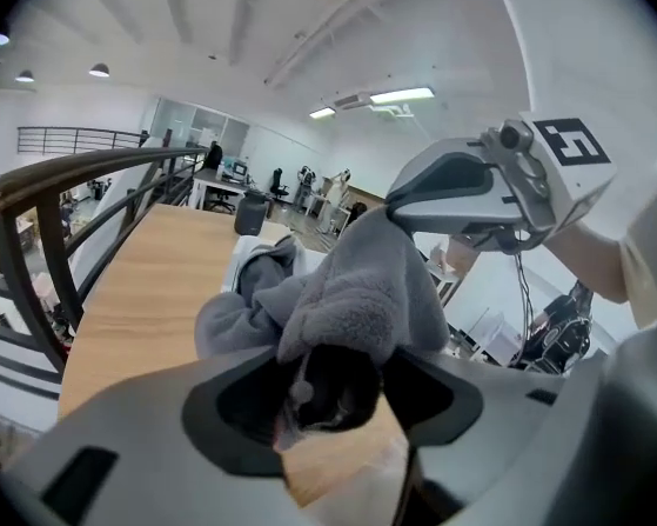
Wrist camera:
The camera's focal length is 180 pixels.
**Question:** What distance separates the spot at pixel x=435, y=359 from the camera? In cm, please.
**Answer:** I'd say 6 cm.

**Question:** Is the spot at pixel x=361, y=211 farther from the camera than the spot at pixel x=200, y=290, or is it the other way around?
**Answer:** the spot at pixel x=361, y=211

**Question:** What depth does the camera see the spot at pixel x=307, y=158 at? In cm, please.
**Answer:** 526 cm from the camera.

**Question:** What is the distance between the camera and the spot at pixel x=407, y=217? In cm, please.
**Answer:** Close to 11 cm.

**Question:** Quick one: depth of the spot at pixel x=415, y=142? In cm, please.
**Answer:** Maybe 317 cm.

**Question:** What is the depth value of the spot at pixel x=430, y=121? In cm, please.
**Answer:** The spot at pixel x=430, y=121 sits about 242 cm away.

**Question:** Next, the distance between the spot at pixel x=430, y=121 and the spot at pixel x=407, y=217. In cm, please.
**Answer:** About 388 cm, straight-line.

